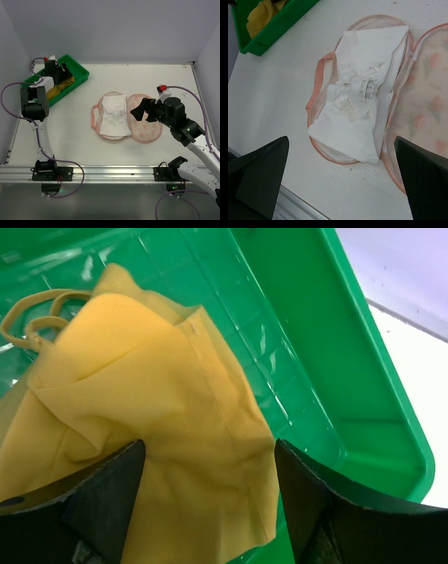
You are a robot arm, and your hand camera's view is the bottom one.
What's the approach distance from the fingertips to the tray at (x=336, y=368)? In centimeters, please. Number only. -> 5.4
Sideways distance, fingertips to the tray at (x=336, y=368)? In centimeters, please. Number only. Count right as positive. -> 8.0
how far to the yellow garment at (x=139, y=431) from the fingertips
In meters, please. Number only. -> 0.040
